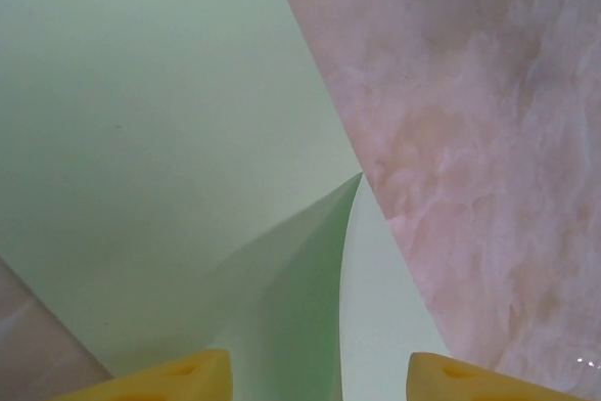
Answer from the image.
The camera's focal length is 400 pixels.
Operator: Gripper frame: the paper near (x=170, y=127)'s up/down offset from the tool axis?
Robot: Up 2 in
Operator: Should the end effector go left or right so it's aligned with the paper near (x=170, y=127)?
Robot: Left
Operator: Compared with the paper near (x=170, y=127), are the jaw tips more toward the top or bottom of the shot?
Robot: Bottom
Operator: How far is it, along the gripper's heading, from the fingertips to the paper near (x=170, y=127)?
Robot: 1 in
